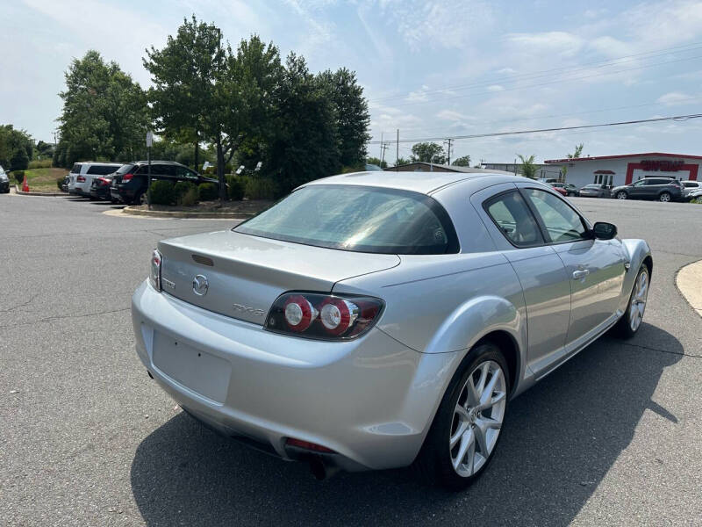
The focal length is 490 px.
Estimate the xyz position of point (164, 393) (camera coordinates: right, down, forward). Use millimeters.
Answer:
(-1287, 899, 3377)

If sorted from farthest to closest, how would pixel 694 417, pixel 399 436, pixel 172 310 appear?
pixel 694 417 > pixel 172 310 > pixel 399 436

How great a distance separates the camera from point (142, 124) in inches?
1421

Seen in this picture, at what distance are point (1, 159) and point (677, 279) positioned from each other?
58.5 meters

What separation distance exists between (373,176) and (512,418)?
1.88m

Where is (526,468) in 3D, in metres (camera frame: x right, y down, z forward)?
(0.96, 1.12, 2.67)

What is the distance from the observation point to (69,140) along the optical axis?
131 ft

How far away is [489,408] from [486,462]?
271 mm

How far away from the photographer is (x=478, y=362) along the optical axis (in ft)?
7.91

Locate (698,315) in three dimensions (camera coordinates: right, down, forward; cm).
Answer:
(403, 60, 566)

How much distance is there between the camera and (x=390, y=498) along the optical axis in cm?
240

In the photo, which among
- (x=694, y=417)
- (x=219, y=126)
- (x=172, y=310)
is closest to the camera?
(x=172, y=310)

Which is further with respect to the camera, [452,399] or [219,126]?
[219,126]

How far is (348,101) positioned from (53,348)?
34329 millimetres

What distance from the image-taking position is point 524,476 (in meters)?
2.60

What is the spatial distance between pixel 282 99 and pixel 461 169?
2686 cm

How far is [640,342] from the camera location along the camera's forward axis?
15.5 ft

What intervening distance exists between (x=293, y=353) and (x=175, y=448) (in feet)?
4.21

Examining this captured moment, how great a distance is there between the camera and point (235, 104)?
722 inches

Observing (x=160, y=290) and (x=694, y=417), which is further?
(x=694, y=417)

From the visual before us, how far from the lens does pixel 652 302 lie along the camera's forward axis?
6.25m

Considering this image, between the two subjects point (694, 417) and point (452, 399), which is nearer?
point (452, 399)

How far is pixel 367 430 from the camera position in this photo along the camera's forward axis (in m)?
2.01
